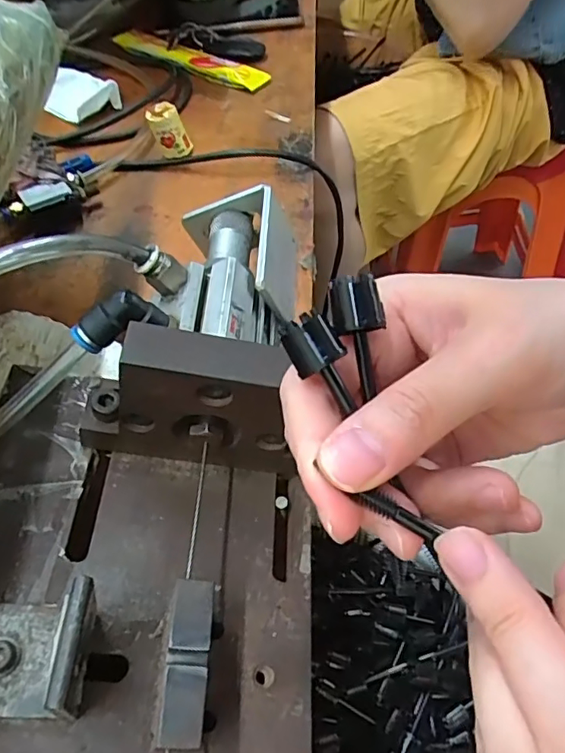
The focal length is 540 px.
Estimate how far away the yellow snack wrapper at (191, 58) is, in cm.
56.7
